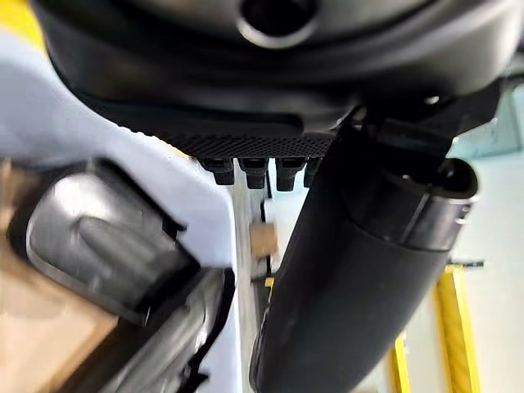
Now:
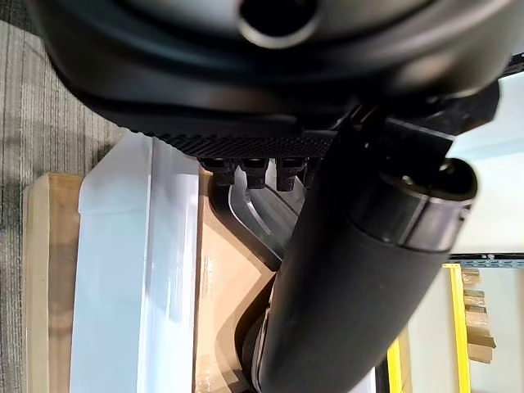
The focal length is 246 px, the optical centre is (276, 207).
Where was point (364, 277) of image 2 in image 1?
on the gripper
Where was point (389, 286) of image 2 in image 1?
on the gripper
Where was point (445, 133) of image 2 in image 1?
on the gripper
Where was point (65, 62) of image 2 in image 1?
on the gripper
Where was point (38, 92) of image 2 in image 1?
out of view
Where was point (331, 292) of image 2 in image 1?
on the gripper
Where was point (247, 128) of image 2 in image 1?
on the gripper
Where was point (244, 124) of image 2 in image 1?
on the gripper
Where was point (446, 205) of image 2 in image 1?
on the gripper
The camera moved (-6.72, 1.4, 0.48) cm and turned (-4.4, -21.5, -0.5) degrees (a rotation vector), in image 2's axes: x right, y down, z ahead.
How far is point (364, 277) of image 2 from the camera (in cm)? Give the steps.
Match in image 1: it moves with the camera, so can't triangulate
Estimated depth ~ 6.0 cm
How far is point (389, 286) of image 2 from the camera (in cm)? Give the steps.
Match in image 1: it moves with the camera, so can't triangulate
Estimated depth ~ 6.0 cm
